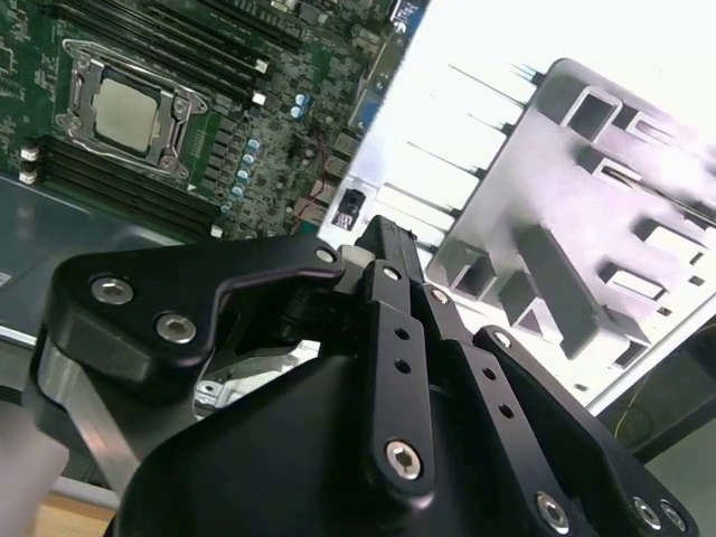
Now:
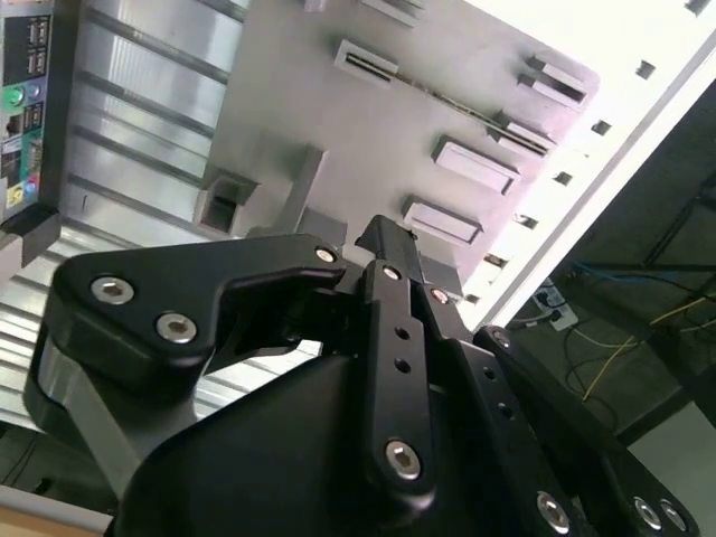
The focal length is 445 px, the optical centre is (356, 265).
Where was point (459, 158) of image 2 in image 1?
[662, 238]
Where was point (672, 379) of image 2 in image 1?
[713, 385]
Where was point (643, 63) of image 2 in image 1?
out of view
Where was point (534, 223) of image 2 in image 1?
[701, 282]
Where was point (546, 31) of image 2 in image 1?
out of view
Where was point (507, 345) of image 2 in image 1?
on the gripper
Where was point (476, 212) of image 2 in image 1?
[660, 275]
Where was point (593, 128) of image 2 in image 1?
out of view
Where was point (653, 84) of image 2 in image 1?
out of view
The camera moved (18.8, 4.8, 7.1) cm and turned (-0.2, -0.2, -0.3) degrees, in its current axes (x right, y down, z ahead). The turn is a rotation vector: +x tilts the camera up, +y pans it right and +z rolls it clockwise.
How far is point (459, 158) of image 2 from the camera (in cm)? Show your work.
Match in image 1: (662, 238)
Lens distortion: small
Corrected for the turn = (662, 238) rotated by (0.2, 0.2, 0.3) degrees = (665, 238)
Shift in x = 665 - 459 = 206 px
Pixels from centre = 665 - 356 = 309 px
Depth = (focal length * move right - pixels from centre * move ahead) / shift = (445 * 18.8 - 309 * 7.1) / 206 = (8366 - 2193.9) / 206 = 6172.1 / 206 = 30.0 cm
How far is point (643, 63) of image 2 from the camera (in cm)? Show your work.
Match in image 1: out of view, so can't triangulate
Depth: about 27.6 cm
